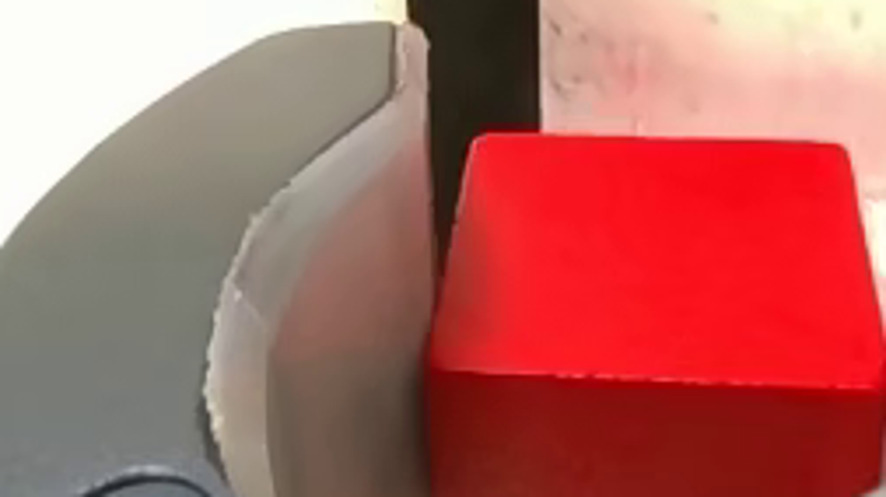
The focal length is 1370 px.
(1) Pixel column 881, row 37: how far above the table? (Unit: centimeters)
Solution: 0.0
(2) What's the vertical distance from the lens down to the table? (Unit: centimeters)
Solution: 17.2
